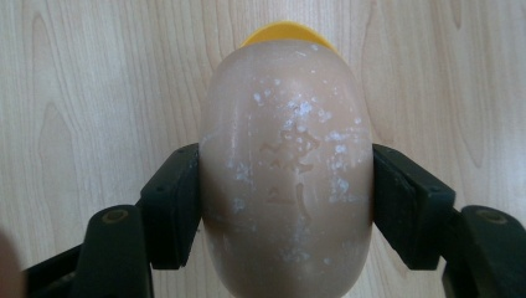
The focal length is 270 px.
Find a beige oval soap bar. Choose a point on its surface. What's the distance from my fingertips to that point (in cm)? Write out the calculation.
Where the fingertips would meet: at (283, 164), depth ≈ 11.2 cm
Beige oval soap bar: at (285, 159), depth ≈ 7.3 cm
Forward = object depth − fingertip depth = 7.3 − 11.2 = -3.9 cm
Right of the fingertips ≈ -0.2 cm
Down from the fingertips ≈ -0.4 cm
Total distance = √(forward² + right² + down²) = √((-3.9)² + (-0.2)² + (-0.4)²) = 3.9 cm
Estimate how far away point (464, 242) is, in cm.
6.0
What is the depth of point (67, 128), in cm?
18.1
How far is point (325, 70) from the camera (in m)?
0.081
